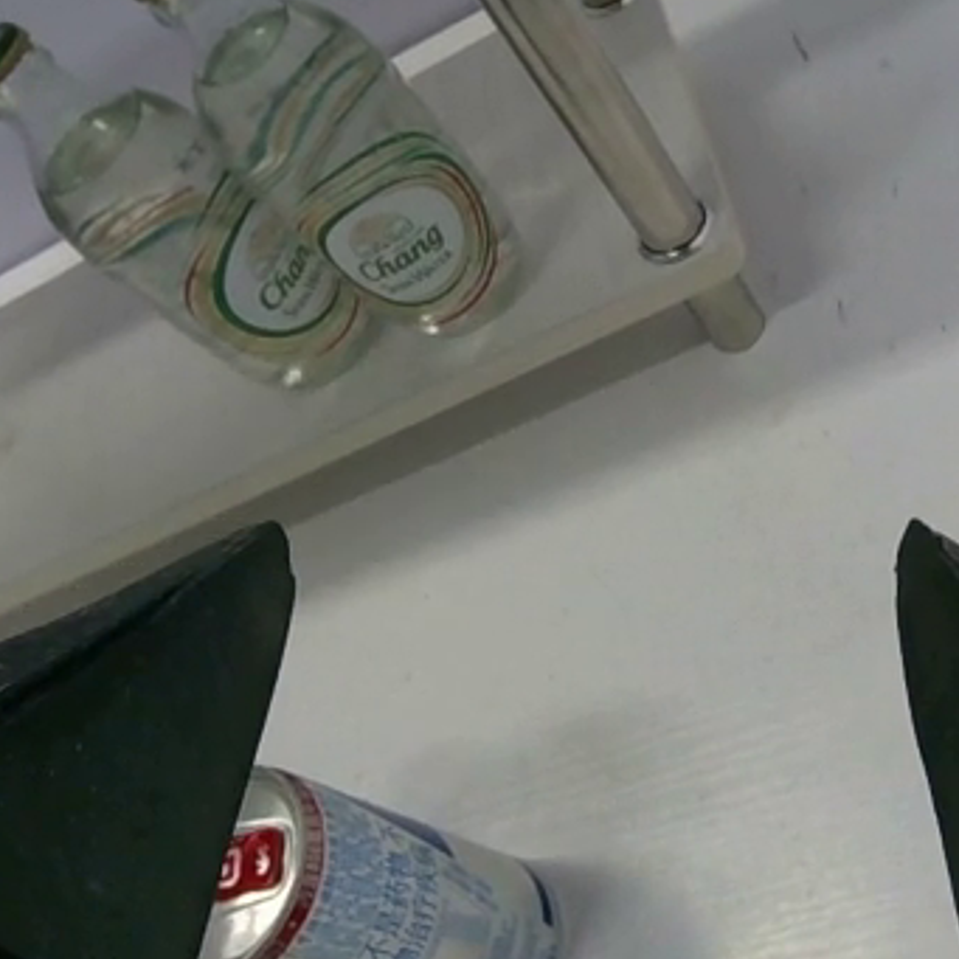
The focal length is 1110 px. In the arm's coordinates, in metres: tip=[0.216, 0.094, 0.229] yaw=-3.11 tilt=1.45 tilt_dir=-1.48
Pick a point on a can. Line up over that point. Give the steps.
Can: pixel (358, 921)
Where the gripper would land: (956, 860)
Error right in the image: about -0.128 m
Error up in the image: about -0.024 m
Image right, in the arm's axes = (cos(yaw), sin(yaw)) = (cos(-3.11), sin(-3.11)) = (-1.000, -0.032)
Image up, in the arm's axes = (-sin(yaw), cos(yaw)) = (0.032, -1.000)
Move = error right * image right + error up * image up = -0.128 * (-1.000, -0.032) + (-0.024) * (0.032, -1.000) = (0.127, 0.028) m
New position = tip + move = (0.216, 0.094) + (0.127, 0.028) = (0.343, 0.122) m
Distance to move = sqrt(0.127^2 + 0.028^2) = 0.130 m
Lined up before the move (within 0.02 m)? 0.130 >= 0.02, so no
